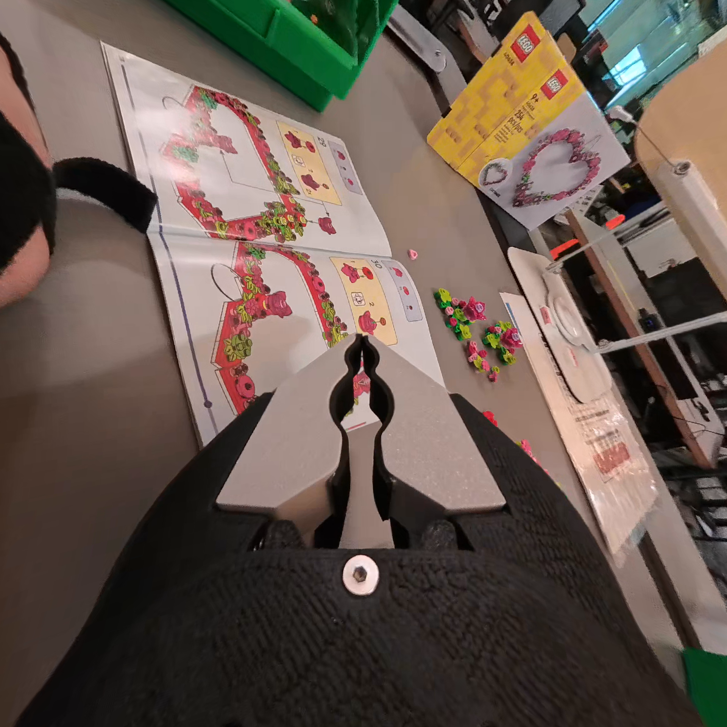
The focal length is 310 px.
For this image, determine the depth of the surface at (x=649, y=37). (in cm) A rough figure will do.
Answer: 435cm
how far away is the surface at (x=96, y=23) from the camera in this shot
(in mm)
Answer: 178mm
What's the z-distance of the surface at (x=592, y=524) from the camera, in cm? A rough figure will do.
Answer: 29cm
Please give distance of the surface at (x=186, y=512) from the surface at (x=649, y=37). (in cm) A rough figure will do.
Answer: 757cm
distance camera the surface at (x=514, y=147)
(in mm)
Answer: 388mm
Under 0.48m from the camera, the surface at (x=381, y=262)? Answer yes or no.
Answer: yes
